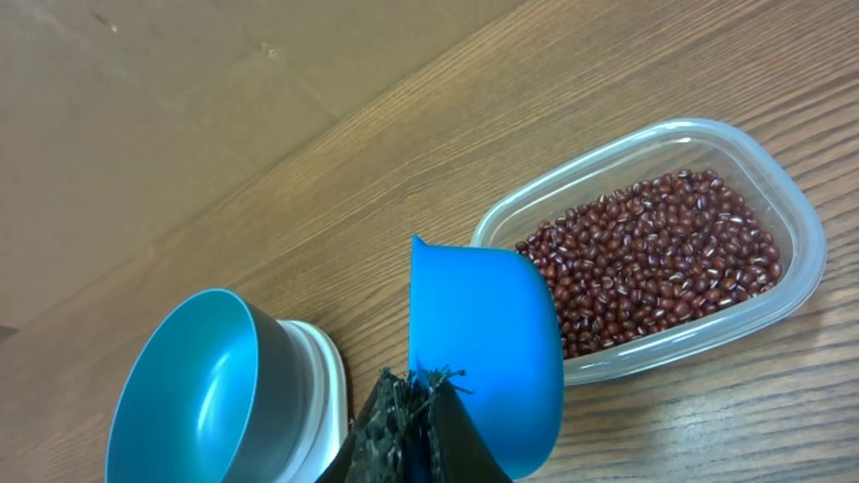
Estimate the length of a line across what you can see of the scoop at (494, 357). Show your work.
Physical size ≈ 4.3 cm
Opposite edges: (409, 355), (561, 360)
Size in the image = √((561 - 409)² + (360 - 355)²) = 152 px
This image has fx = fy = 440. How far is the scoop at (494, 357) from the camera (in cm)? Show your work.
Distance from the camera = focal length · physical size / size in the image = 440 · 4.3 / 152 = 12.4 cm
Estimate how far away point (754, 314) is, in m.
0.179
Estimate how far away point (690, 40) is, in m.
0.329
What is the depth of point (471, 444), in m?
0.064
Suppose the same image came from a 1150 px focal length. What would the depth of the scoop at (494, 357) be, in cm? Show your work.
Distance from the camera = focal length · physical size / size in the image = 1150 · 4.3 / 152 = 32.5 cm
